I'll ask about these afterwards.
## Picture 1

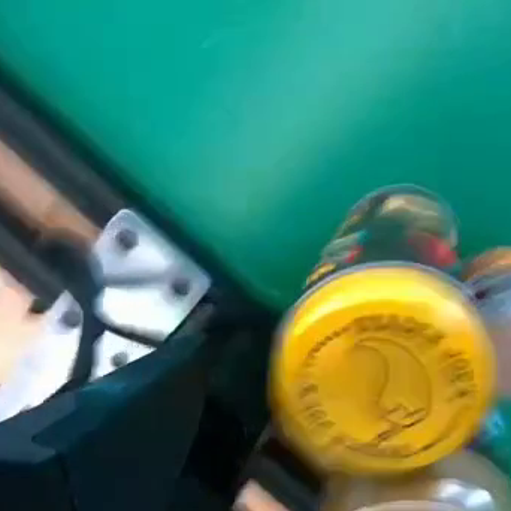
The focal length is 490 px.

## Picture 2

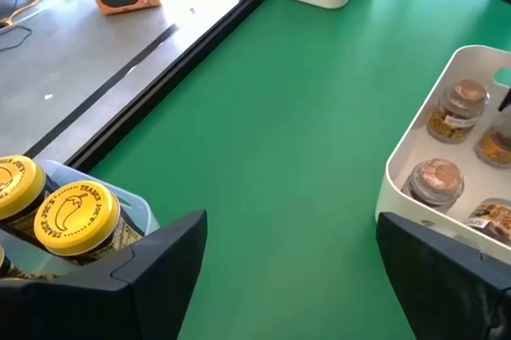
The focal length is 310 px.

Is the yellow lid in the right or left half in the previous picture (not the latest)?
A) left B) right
B)
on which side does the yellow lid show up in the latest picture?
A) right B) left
B)
